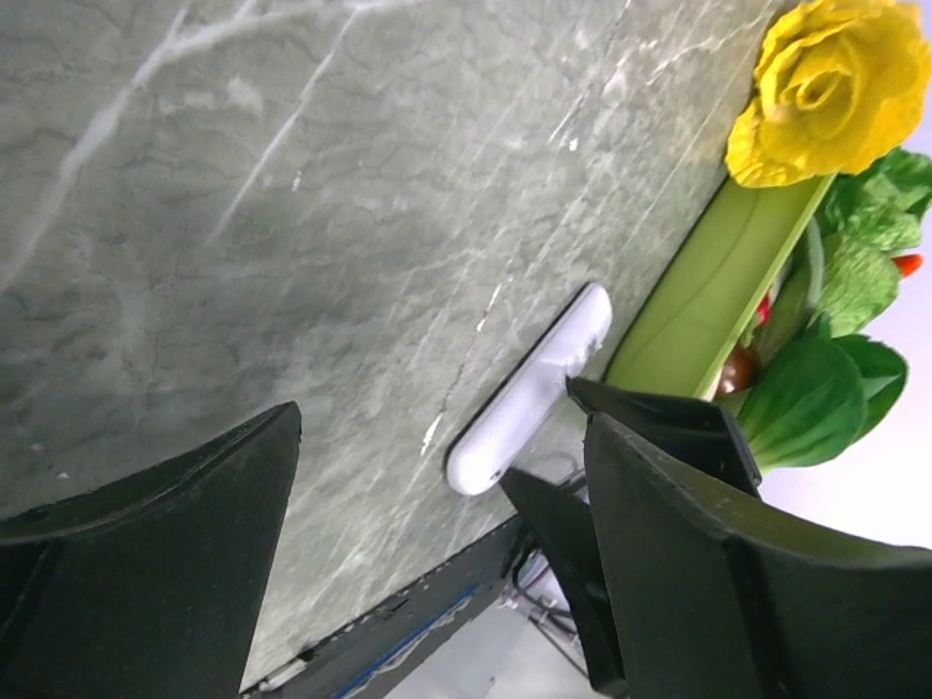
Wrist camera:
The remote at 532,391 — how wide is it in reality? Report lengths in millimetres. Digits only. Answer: 30
